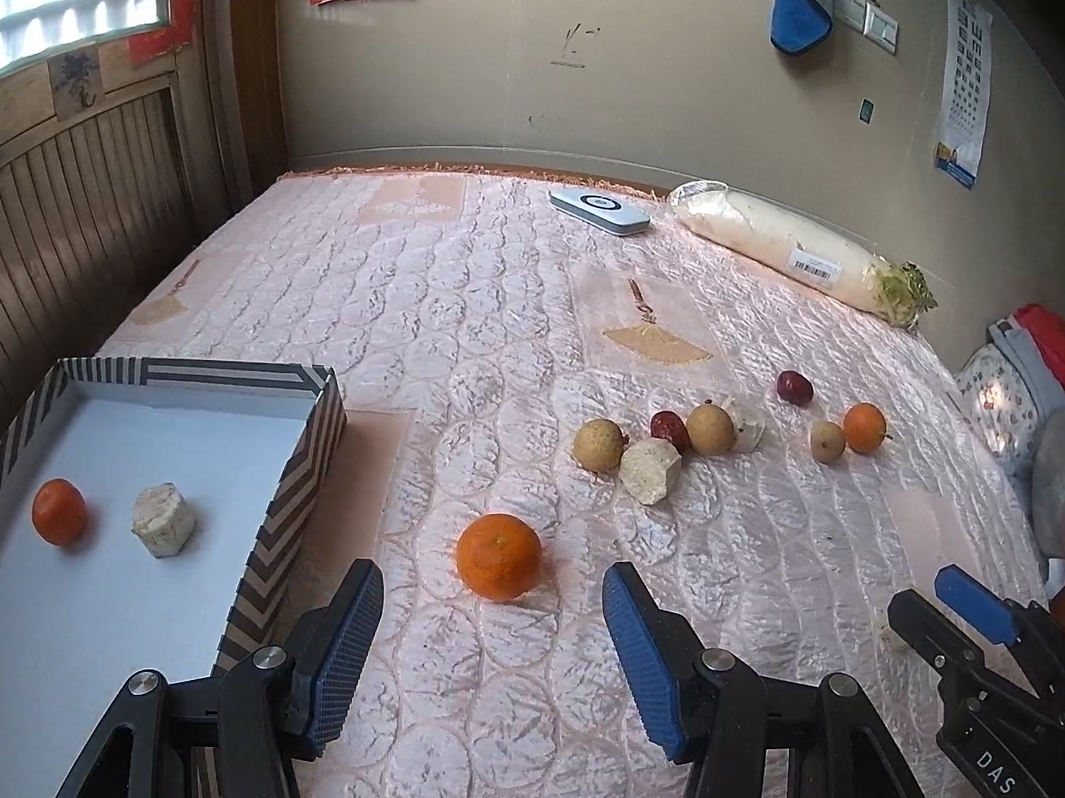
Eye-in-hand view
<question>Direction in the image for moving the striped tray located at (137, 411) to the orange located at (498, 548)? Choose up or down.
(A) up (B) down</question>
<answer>B</answer>
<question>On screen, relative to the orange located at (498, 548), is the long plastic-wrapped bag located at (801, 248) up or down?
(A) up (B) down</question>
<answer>A</answer>
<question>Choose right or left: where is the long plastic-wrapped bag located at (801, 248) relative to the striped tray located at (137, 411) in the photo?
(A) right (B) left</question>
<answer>A</answer>
